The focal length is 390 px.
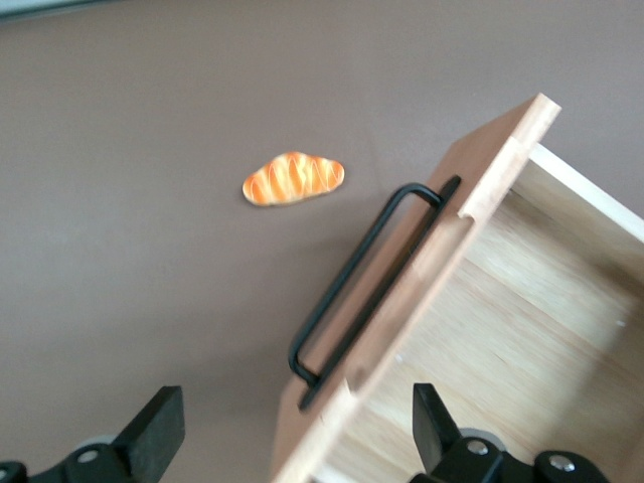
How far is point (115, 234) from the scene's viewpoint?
0.53 metres

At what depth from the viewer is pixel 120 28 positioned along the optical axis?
531 millimetres

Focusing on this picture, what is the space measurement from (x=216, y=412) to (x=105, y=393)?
154 millimetres

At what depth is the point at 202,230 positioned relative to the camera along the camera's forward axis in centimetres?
53.4

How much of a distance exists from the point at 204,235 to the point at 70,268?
182mm

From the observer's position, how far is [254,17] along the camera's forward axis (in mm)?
537

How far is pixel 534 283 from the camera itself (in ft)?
1.20

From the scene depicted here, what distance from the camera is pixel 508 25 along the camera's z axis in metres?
0.54

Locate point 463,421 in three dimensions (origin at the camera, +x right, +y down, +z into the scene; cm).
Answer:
(12.9, 16.2, 36.1)

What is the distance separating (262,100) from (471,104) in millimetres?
292

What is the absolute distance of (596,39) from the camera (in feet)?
1.76

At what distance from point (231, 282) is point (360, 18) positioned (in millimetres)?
406

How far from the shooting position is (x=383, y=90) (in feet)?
1.77

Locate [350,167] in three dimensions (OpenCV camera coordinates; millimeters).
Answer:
(36, -110, 542)
